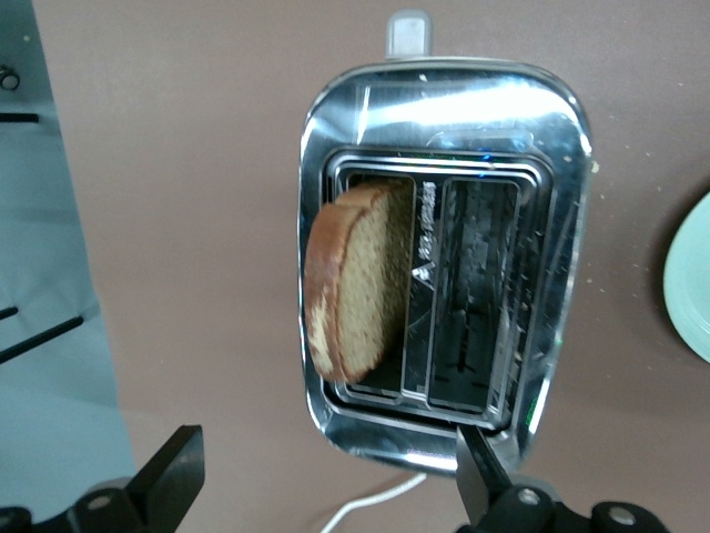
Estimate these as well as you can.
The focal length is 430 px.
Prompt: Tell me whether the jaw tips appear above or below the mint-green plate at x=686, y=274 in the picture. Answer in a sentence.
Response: In the picture, the jaw tips are below the mint-green plate at x=686, y=274.

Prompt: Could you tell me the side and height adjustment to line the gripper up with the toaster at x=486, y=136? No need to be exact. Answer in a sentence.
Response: Slide 0.07 meters right and 0.12 meters up.

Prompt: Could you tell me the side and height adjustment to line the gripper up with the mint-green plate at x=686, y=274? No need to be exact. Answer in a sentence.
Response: Slide 0.28 meters right and 0.04 meters up.

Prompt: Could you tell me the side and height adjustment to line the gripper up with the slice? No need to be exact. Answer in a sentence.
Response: Slide 0.01 meters right and 0.07 meters up.

